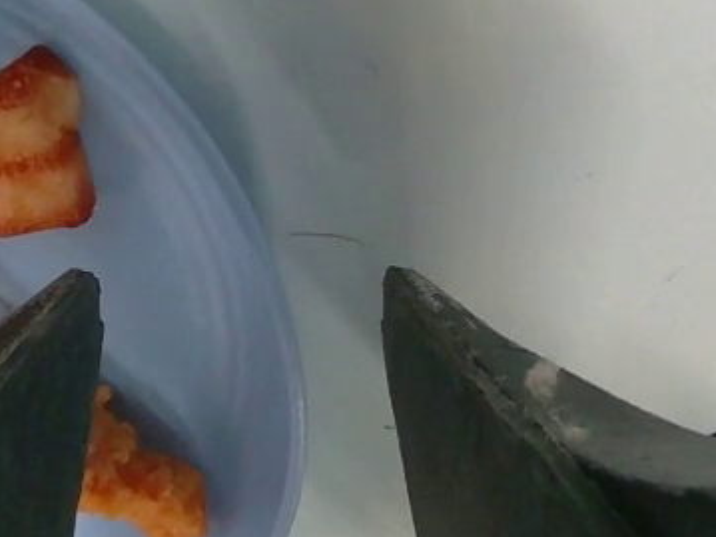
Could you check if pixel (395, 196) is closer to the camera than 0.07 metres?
no

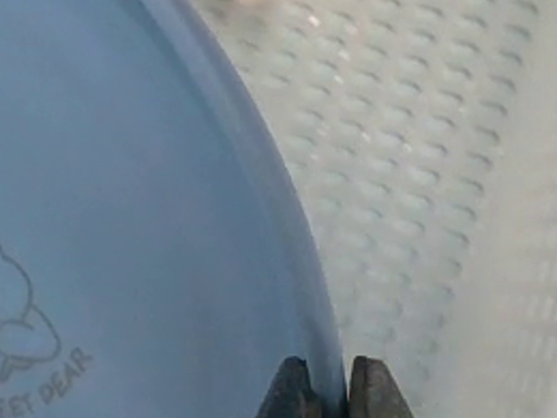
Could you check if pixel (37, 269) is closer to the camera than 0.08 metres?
no

